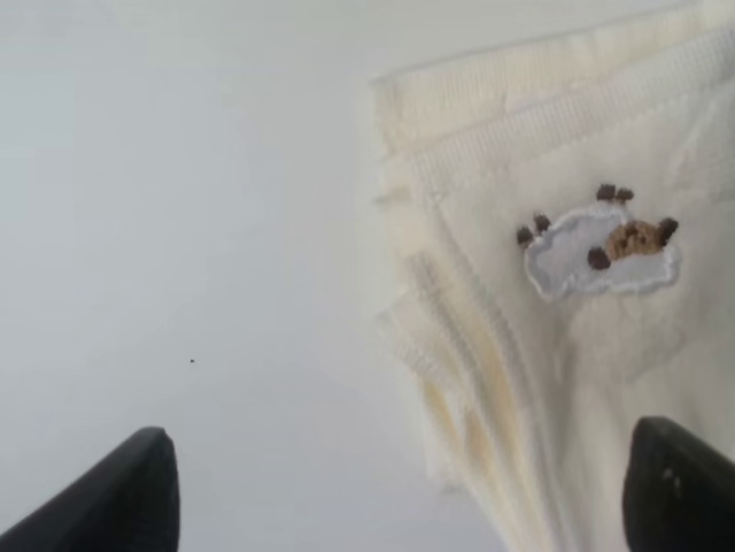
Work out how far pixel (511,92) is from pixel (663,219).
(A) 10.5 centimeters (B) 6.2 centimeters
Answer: (B) 6.2 centimeters
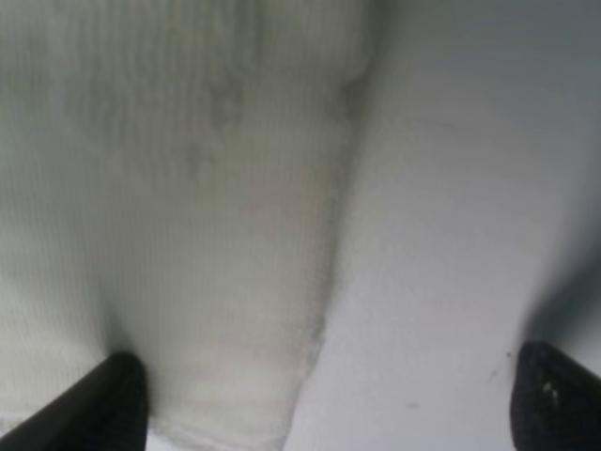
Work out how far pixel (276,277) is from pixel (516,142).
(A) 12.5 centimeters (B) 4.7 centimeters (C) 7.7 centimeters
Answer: (B) 4.7 centimeters
